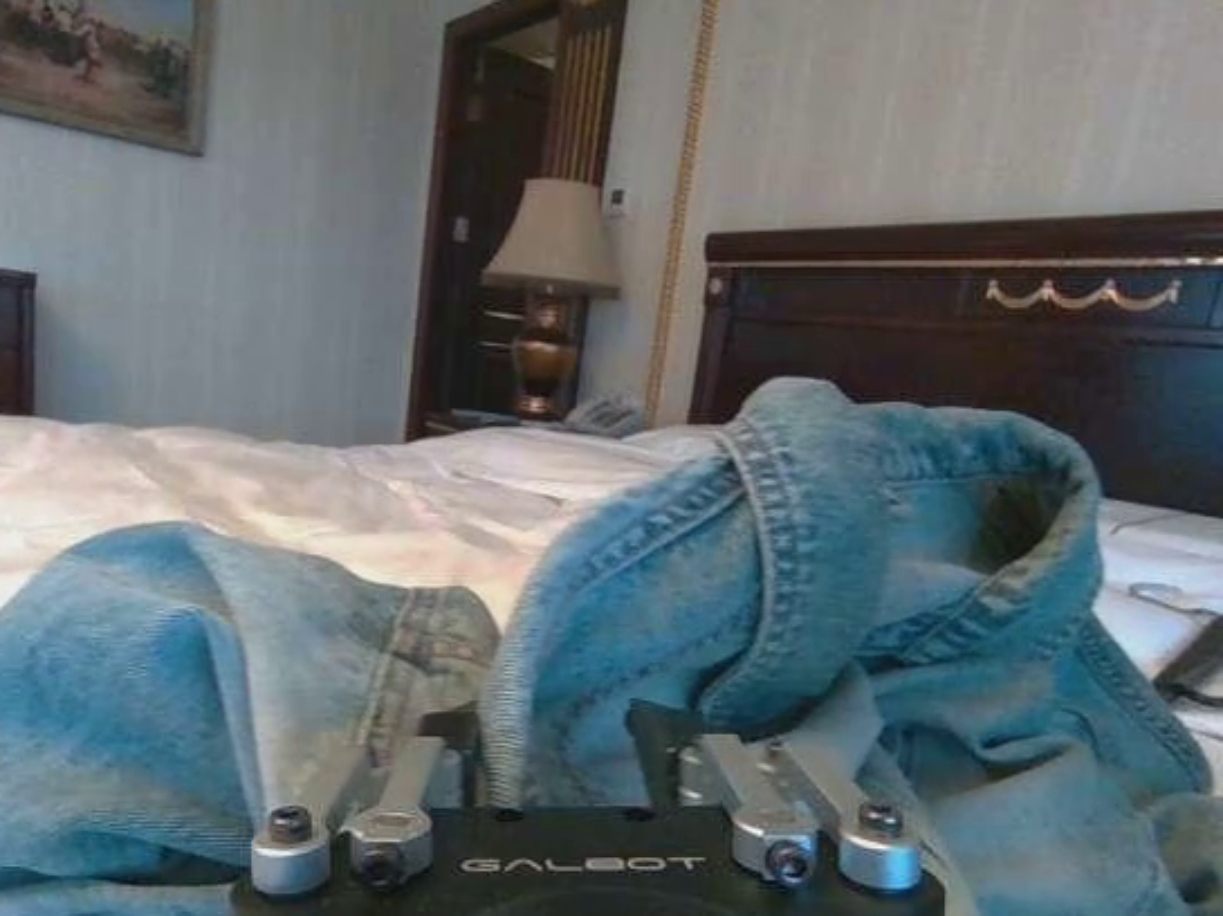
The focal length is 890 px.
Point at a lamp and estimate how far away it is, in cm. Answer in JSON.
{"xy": [550, 257], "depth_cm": 260.3}
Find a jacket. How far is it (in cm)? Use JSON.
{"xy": [775, 587], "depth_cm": 25.0}
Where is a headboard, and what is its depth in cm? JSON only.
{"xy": [954, 315], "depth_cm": 190.7}
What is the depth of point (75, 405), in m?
3.247
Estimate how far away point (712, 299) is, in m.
2.430
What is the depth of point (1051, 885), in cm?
28.6
